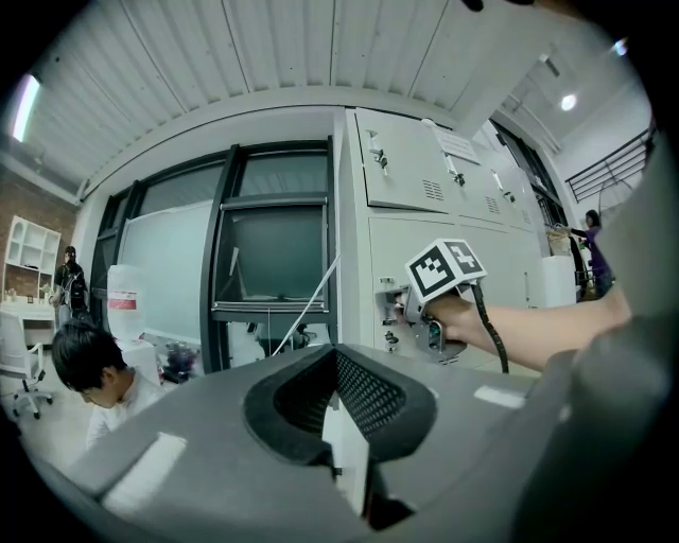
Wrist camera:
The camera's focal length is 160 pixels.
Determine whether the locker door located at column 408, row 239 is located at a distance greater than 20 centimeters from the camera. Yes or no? Yes.
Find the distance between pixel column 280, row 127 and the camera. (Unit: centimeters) 110.1 centimeters.
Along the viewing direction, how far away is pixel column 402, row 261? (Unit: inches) 14.4 inches.
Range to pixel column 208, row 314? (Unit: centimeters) 92.5 centimeters.
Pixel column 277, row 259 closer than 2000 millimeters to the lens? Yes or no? Yes.
